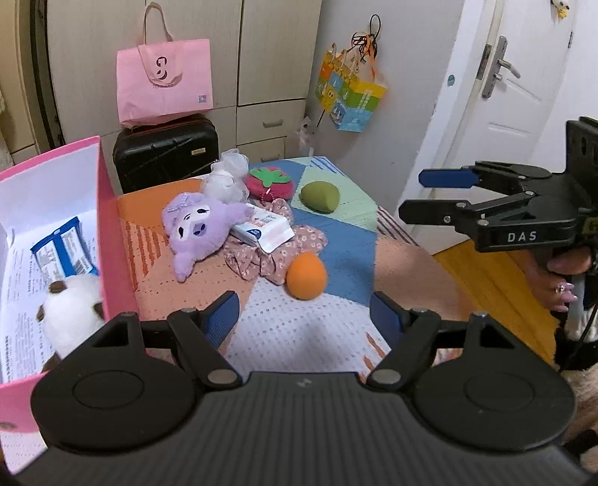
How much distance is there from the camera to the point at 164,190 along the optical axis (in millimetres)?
374

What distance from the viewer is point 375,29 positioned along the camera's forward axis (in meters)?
0.74

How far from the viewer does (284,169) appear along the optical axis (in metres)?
0.45

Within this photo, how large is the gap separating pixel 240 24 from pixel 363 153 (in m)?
0.67

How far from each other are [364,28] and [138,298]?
1.02 metres

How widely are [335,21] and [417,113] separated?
559mm

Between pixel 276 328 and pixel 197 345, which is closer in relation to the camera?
pixel 197 345

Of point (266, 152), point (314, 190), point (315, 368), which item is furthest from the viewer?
point (266, 152)

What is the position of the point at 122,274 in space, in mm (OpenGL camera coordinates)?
(-164, -40, -215)

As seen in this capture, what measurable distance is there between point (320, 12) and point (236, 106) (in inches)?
22.16

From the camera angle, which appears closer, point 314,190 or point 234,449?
point 234,449

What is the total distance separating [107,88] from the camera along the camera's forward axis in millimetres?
671

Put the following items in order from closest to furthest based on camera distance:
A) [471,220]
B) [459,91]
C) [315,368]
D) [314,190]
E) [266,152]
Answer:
1. [471,220]
2. [315,368]
3. [314,190]
4. [459,91]
5. [266,152]

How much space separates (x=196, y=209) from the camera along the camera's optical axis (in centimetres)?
28.9

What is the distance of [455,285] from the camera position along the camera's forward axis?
1.048 ft

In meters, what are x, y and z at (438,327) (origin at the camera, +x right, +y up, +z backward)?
(0.048, -0.034, -0.086)

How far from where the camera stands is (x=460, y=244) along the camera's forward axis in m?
1.37

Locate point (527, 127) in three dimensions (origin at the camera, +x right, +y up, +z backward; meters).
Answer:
(1.025, 0.473, -0.893)

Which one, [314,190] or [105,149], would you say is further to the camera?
[105,149]

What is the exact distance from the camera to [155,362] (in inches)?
2.37

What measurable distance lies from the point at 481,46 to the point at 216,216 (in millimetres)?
837

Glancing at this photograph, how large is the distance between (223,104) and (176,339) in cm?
108.4

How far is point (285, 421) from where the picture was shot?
0.04m
